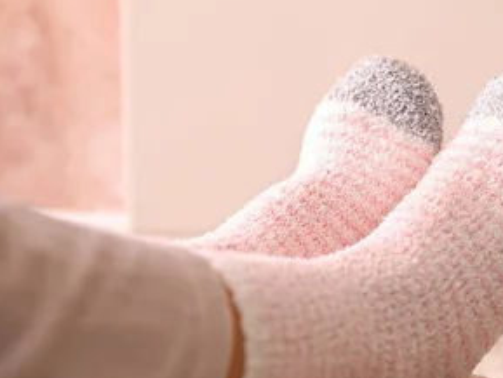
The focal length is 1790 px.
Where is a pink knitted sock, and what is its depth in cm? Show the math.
Pixel: (343, 166)
Endpoints: (237, 251), (430, 84)
Span in the image = √((430 − 237)² + (251 − 84)²) = 255 px
Physical span ≈ 16.5 cm
Depth = focal length × physical span ÷ span in the image = 1790 × 16.5 ÷ 255 = 115.8 cm
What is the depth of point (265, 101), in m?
1.642
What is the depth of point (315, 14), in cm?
163.0
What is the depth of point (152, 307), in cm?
86.3
